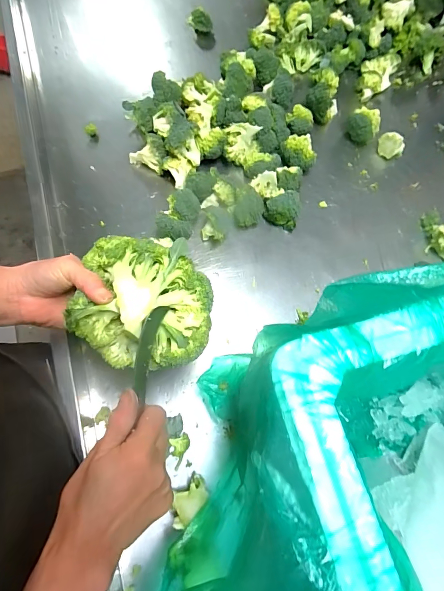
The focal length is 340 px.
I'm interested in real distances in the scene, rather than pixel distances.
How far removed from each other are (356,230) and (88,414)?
0.487 meters

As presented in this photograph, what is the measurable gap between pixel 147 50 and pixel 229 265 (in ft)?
3.997

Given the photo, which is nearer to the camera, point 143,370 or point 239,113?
point 143,370

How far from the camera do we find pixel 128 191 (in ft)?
1.805

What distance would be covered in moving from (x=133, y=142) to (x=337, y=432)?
56.6cm

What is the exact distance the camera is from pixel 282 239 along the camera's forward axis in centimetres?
53.5

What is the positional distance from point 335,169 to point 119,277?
1.474 feet

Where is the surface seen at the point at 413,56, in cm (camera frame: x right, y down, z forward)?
(38.8, -48.5, 68.1)

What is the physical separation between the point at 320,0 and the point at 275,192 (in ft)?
1.562

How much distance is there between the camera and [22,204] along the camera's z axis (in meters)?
1.476

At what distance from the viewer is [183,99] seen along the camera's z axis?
22.93 inches

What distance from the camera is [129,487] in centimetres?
26.5

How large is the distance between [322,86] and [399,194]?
235 mm

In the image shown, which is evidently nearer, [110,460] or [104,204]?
[110,460]

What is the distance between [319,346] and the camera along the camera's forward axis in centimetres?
20.9

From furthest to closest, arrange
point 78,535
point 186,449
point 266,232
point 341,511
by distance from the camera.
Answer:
point 266,232 > point 186,449 > point 78,535 > point 341,511

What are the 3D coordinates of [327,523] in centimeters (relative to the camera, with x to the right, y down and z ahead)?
(5.6, 12.2, 17.9)

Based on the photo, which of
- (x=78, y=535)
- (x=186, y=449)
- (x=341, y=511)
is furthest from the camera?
(x=186, y=449)

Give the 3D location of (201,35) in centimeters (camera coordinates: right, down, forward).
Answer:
(-4.1, -53.0, 68.5)

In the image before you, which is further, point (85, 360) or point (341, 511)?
point (85, 360)

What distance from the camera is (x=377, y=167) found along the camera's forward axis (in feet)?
1.935

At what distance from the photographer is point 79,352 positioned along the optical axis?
45.8cm

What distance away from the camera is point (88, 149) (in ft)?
1.941
